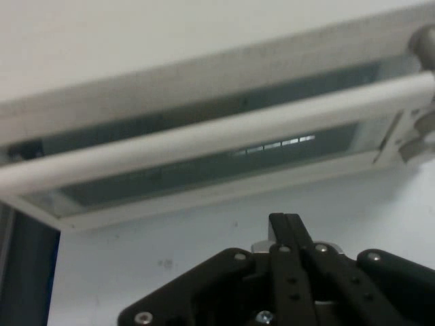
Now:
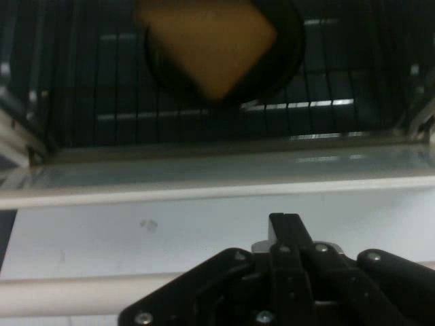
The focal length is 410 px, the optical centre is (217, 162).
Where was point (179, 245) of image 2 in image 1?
hidden
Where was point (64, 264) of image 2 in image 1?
[99, 308]
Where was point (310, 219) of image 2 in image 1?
hidden
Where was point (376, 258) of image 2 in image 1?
on the gripper
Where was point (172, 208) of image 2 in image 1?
[182, 247]
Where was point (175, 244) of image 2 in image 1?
hidden
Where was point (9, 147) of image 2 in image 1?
[46, 217]
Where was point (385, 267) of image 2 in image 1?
on the gripper
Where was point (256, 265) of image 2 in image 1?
on the gripper
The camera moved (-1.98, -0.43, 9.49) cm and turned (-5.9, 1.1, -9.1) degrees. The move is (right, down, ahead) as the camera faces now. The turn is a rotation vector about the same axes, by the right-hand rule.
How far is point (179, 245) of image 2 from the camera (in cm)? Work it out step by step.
Same point in image 1: hidden, so can't triangulate
Depth ≈ 42.7 cm
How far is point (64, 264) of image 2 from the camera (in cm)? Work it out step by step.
Same point in image 1: (99, 308)
Lens distortion: small
With the camera's turn undone = (99, 308) rotated by (5.9, -1.1, 9.1) degrees = (76, 242)
Parallax in y = 242 - 264 = -22 px
Pixels from centre = 242 - 162 = 80 px
Depth = (focal length * move down - pixels from centre * move ahead) / parallax = (410 * (-0.43) - 80 * 9.49) / (-22) = (-176.3 - 759.2) / (-22) = -935.5 / (-22) = 42.5 cm
